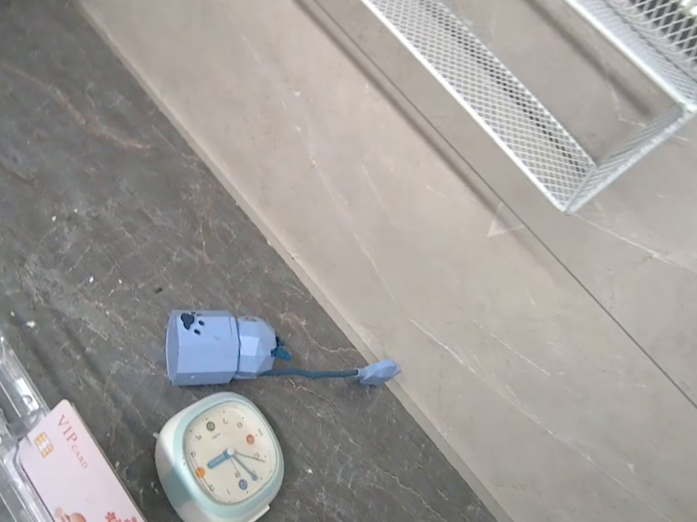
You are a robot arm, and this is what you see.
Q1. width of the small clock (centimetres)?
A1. 10.0 cm

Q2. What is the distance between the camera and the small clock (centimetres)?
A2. 39.3 cm

